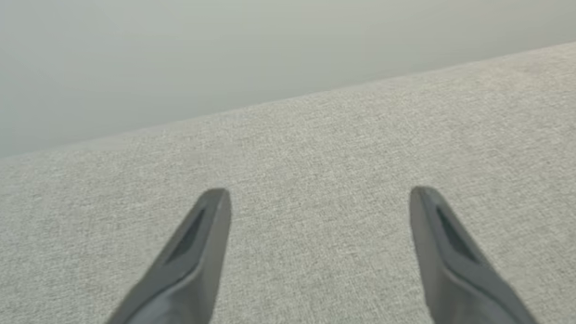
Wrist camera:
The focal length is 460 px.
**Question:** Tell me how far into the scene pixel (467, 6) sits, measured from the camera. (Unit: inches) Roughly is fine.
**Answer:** 25 in

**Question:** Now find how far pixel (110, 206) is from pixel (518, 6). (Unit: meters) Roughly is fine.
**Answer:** 0.63 m

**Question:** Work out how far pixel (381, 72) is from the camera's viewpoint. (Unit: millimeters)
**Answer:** 664 mm

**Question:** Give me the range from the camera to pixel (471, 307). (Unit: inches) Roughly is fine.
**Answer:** 3 in

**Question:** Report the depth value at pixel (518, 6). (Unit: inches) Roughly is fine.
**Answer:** 26 in

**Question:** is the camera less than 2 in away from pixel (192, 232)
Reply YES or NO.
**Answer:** NO

